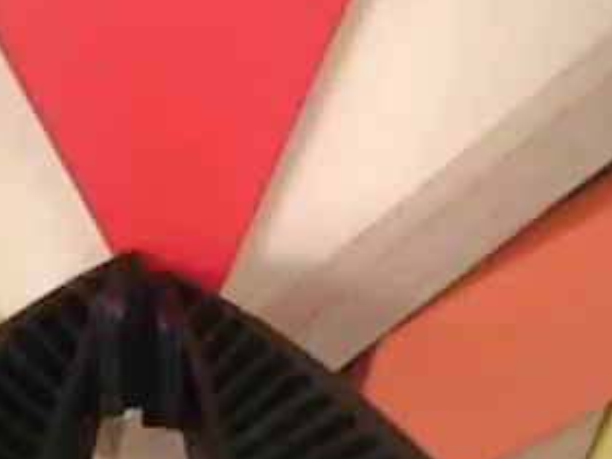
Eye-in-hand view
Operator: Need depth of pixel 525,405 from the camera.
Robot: about 13.9 cm
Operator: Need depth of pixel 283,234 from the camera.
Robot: about 13.2 cm
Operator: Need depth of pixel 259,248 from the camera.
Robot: about 13.2 cm
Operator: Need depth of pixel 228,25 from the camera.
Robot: about 11.3 cm
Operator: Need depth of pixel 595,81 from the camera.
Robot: about 12.6 cm
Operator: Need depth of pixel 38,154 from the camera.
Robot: about 12.2 cm
